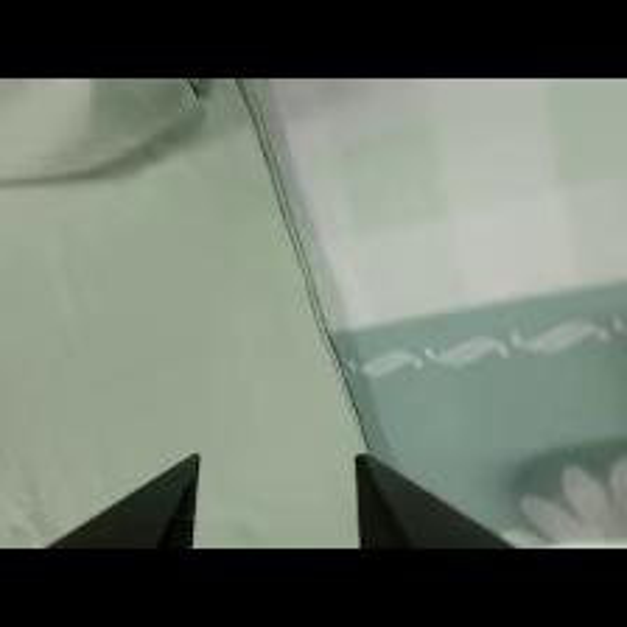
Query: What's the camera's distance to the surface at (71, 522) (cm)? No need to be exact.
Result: The depth is 44 cm.
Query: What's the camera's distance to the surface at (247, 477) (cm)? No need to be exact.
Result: The depth is 35 cm.
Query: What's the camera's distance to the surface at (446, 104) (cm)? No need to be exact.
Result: The depth is 25 cm.
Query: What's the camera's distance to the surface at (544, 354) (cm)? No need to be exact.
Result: The depth is 25 cm.
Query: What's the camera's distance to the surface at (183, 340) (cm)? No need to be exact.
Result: The depth is 34 cm.
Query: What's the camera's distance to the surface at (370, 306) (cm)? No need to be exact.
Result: The depth is 28 cm.
